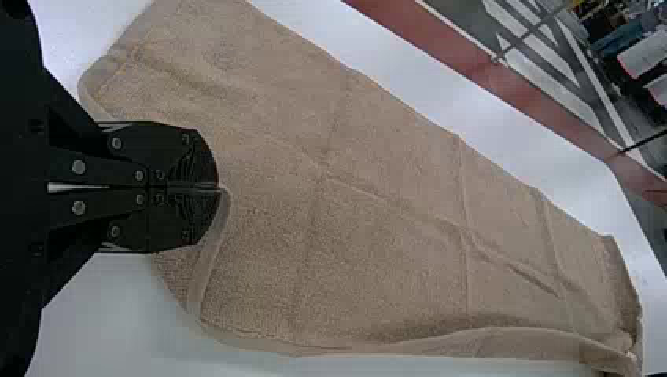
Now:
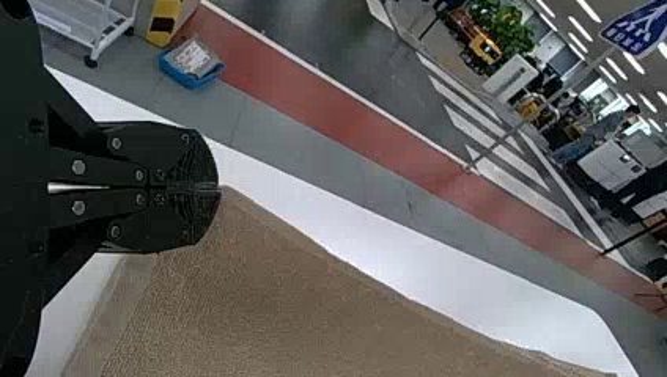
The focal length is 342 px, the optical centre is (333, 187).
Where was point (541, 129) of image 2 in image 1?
[584, 18]
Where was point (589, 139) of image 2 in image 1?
[635, 27]
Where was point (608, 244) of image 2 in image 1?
[629, 142]
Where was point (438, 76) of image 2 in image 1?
out of view
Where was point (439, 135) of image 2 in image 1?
[469, 23]
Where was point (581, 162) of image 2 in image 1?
[621, 56]
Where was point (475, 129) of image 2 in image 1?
[508, 16]
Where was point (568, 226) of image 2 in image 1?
[592, 124]
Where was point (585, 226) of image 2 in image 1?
[610, 124]
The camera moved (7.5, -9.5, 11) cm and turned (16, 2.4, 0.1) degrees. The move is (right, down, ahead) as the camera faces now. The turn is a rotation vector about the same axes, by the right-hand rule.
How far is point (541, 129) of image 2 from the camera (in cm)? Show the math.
Same point in image 1: (584, 18)
Lens distortion: small
With the camera's turn undone = (584, 18) rotated by (-16, -2.4, -0.1) degrees = (542, 127)
Shift in y = 127 − 129 = -2 px, too small to triangulate
Depth ≈ 743.0 cm
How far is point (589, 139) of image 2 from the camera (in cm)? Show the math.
Same point in image 1: (635, 27)
Lens distortion: small
With the camera's turn undone = (635, 27) rotated by (-16, -2.4, -0.1) degrees = (587, 135)
Shift in y = 135 − 139 = -4 px, too small to triangulate
Depth ≈ 677.0 cm
